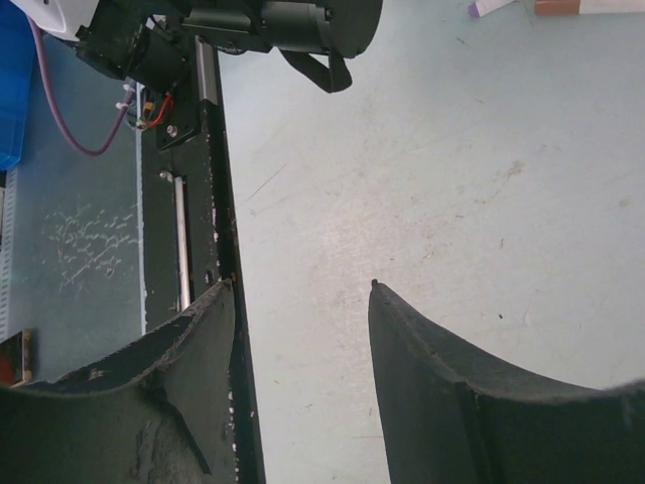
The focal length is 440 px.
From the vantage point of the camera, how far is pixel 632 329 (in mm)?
272

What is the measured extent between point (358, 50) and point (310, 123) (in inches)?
7.68

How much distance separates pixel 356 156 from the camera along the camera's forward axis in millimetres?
397

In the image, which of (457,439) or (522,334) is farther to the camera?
(522,334)

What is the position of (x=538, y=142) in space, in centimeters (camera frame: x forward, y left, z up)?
(32.0, -15.6, 7.2)

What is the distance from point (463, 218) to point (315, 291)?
0.464ft

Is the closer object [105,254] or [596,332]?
[596,332]

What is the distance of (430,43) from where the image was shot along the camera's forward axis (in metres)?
0.379

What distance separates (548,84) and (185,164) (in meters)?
0.381

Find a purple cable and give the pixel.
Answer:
[55,113]

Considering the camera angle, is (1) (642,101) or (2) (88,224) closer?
(1) (642,101)

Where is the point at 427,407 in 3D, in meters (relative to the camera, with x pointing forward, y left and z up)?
(0.080, -0.019, -0.030)

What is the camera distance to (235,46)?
0.277 meters

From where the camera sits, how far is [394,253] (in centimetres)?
36.1

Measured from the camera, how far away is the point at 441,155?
13.99 inches

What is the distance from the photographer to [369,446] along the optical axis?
34.3 centimetres

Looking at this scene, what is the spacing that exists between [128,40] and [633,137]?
1.535ft

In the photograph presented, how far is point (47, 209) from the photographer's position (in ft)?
2.186
